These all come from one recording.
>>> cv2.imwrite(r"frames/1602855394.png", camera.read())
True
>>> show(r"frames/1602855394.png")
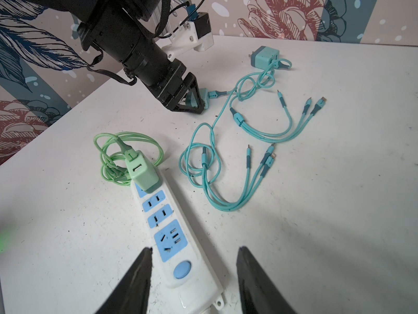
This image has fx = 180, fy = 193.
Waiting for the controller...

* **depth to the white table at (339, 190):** 23.0 centimetres
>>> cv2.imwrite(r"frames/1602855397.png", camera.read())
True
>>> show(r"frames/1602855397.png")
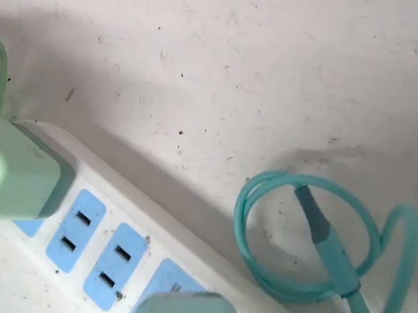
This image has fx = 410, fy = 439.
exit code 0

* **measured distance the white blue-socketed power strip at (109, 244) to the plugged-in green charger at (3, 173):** 5.3 centimetres
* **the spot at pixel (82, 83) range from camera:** 22.0 centimetres
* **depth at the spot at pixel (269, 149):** 19.2 centimetres
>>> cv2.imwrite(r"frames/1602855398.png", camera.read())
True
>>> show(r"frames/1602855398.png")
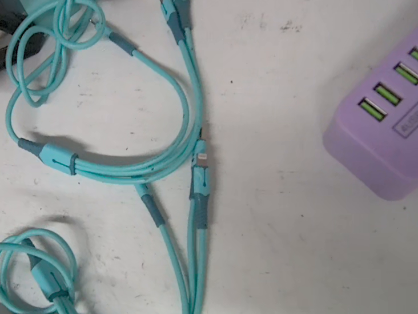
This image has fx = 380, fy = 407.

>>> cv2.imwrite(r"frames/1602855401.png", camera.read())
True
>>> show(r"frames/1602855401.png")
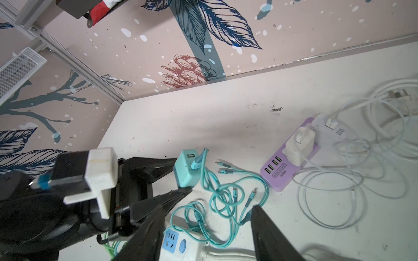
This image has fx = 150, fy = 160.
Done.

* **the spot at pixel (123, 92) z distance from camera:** 81.0 centimetres
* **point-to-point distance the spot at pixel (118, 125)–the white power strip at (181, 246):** 60.9 centimetres
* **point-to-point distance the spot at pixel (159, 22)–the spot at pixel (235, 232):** 58.0 centimetres
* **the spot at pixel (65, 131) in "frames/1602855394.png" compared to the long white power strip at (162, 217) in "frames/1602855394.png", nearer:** the long white power strip at (162, 217) in "frames/1602855394.png"
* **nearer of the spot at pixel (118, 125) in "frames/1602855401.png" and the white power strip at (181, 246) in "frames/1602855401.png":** the white power strip at (181, 246) in "frames/1602855401.png"
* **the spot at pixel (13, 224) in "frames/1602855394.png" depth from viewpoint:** 30.6 centimetres
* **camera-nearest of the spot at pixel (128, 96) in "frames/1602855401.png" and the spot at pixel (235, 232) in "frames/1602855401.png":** the spot at pixel (235, 232) in "frames/1602855401.png"
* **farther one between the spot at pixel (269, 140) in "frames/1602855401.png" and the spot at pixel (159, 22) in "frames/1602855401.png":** the spot at pixel (159, 22) in "frames/1602855401.png"
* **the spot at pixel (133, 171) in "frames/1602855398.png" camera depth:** 22.0 centimetres
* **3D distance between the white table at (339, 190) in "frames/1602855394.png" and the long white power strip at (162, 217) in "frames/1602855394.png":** 22.2 centimetres
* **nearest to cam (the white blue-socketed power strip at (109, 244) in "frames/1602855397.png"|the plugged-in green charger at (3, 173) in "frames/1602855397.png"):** the plugged-in green charger
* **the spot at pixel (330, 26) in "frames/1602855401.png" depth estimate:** 37.4 centimetres
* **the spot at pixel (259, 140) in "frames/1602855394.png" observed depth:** 29.6 centimetres
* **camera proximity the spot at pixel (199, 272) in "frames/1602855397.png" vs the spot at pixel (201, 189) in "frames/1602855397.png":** the spot at pixel (199, 272) in "frames/1602855397.png"
